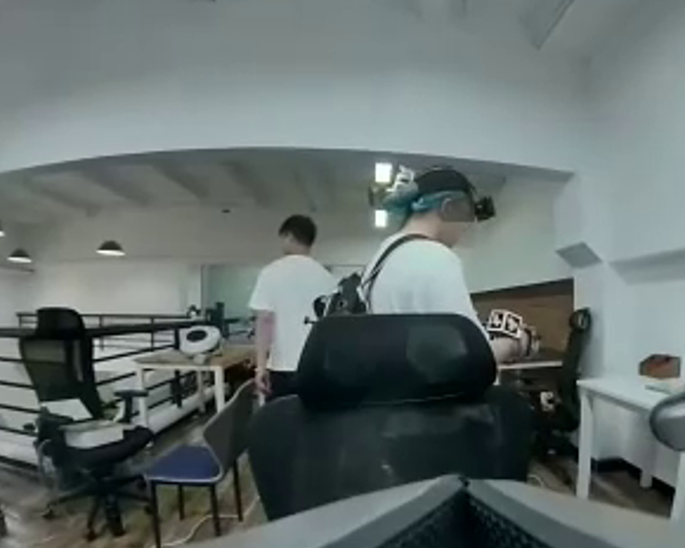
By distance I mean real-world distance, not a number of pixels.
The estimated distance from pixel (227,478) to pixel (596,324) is 2.8 m.
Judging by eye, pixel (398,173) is 4.3 m from the camera.
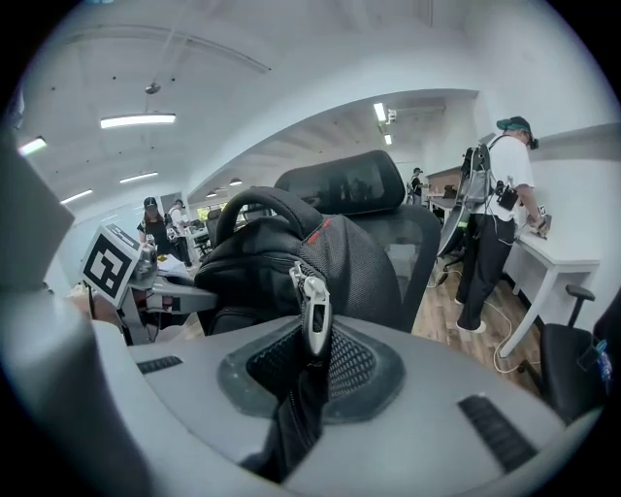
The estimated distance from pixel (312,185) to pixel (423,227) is 0.3 m.
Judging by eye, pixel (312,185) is 0.4 m from the camera.
